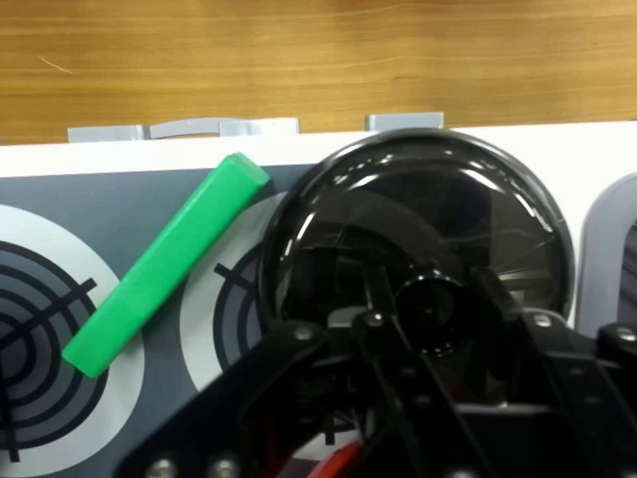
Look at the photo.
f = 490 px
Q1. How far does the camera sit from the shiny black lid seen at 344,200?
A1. approx. 6.9 inches

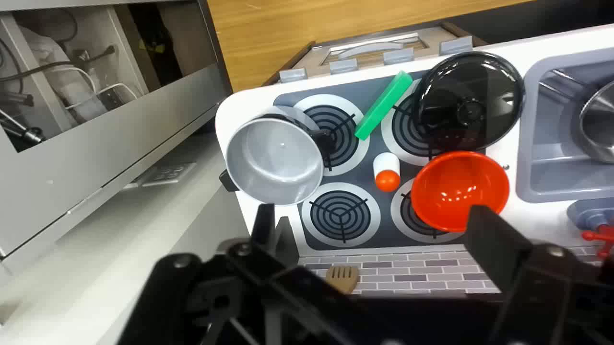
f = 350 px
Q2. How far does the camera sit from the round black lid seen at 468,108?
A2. approx. 16.2 inches

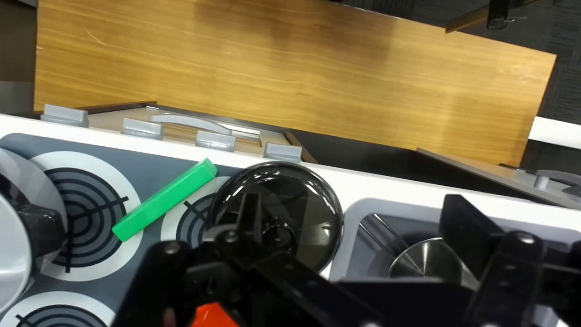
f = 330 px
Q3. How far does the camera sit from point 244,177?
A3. approx. 11.3 inches

